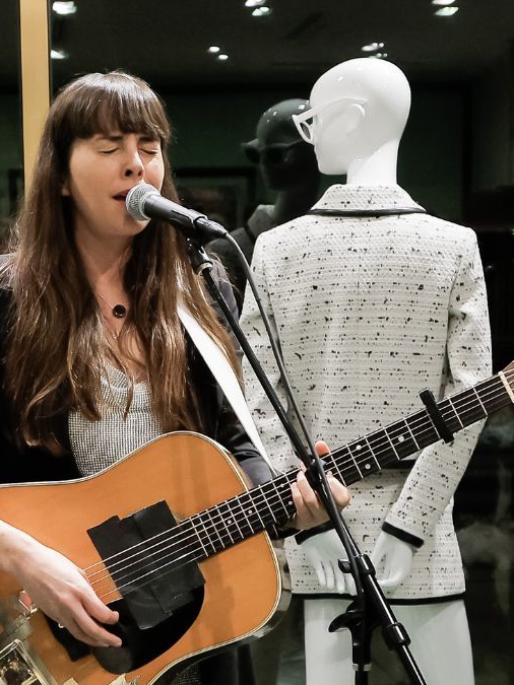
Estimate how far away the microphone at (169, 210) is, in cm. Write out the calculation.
Edges: (131, 188), (224, 239)
Actual span parallel to the image plane ≈ 15.0 cm
Span in pixels = √((224 − 131)² + (239 − 188)²) = 106 px
Focal length ≈ 960 px
Distance from the camera = focal length × actual span ÷ span in pixels = 960 × 15.0 ÷ 106 = 135.8 cm
